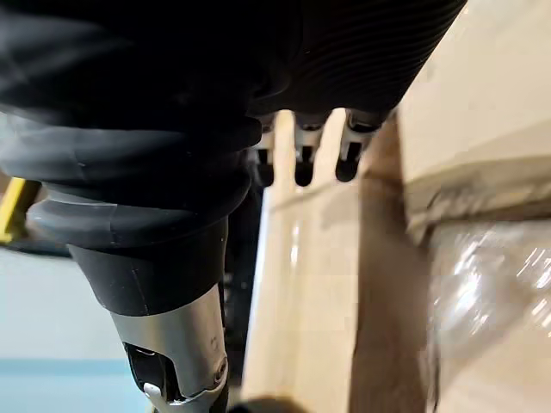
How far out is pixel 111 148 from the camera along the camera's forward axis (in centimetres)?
5.0

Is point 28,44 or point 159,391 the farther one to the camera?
point 159,391

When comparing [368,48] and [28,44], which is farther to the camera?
[368,48]

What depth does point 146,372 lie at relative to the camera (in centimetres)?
9.3

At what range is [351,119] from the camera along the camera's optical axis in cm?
13.2

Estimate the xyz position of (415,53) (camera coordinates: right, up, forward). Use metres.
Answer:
(0.042, 0.047, 0.075)

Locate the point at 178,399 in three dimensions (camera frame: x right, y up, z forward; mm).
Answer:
(-35, -72, 101)

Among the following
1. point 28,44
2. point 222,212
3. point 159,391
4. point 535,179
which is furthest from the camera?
point 535,179

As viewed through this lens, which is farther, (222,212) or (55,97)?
(222,212)

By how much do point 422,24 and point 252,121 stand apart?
0.168 feet

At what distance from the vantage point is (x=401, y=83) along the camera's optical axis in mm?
87

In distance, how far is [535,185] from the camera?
0.555 ft

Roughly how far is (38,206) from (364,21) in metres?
0.090

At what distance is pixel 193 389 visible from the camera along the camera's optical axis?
101 millimetres

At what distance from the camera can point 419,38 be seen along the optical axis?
0.071m

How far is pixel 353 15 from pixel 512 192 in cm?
19.1

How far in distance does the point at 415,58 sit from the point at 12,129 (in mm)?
104

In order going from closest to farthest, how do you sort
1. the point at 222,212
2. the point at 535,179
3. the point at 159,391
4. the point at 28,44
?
the point at 28,44
the point at 222,212
the point at 159,391
the point at 535,179

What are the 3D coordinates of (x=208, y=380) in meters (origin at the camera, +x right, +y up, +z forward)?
(-0.024, -0.066, 0.104)

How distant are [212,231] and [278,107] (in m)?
0.052

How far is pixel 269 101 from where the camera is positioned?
0.089 metres

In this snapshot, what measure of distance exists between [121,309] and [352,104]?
10.2 centimetres

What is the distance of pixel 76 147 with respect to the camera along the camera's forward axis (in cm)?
5.0
